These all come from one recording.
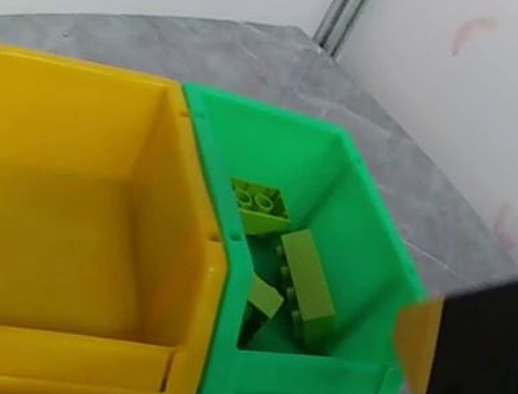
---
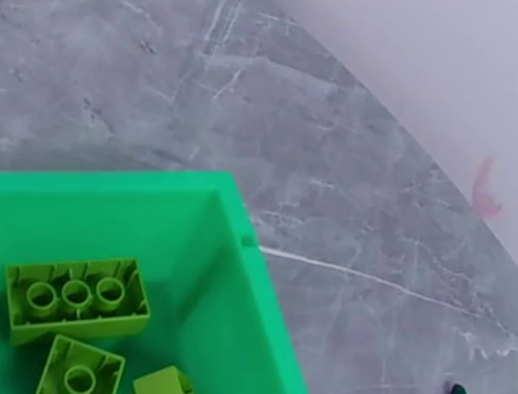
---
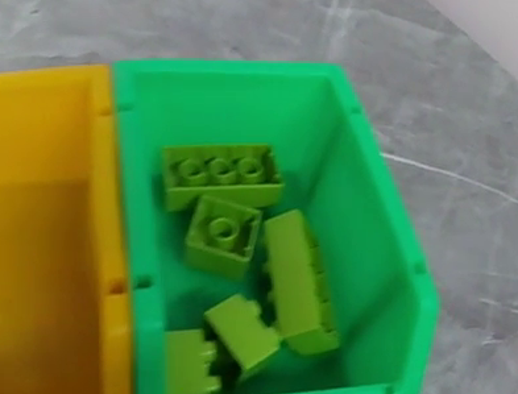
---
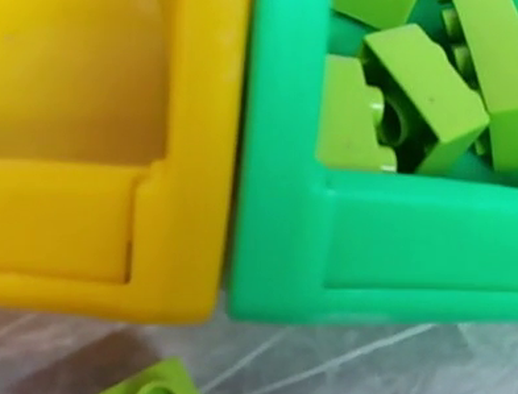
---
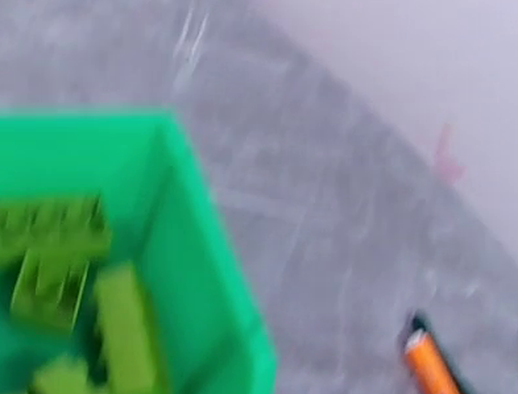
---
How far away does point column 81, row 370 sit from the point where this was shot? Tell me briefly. Roughly 219 millimeters.
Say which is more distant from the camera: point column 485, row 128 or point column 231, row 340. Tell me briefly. Farther: point column 485, row 128
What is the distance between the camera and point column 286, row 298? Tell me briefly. Point column 286, row 298 sits about 329 millimeters away.
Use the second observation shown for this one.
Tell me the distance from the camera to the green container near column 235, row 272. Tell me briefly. Roughly 219 millimeters from the viewpoint.
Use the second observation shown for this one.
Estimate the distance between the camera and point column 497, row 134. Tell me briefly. It's roughly 482 millimeters from the lens.
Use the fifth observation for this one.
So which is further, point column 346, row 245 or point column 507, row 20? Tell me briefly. Point column 507, row 20 is the more distant one.
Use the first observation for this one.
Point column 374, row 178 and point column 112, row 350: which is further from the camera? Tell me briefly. point column 374, row 178
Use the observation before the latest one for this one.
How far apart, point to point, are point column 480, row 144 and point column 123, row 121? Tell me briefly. Estimated: 103 millimeters.
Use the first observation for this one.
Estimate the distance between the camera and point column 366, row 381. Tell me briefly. 276 millimeters from the camera.
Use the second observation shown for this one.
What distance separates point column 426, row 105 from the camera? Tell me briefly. 522 millimeters.
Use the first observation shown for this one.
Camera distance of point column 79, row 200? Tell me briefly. Roughly 323 millimeters from the viewpoint.
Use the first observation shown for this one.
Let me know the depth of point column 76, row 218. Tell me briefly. It's 312 millimeters away.
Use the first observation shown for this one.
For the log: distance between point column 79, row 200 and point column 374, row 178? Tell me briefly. 295 millimeters or so.
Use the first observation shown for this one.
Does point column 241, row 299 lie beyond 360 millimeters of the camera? No
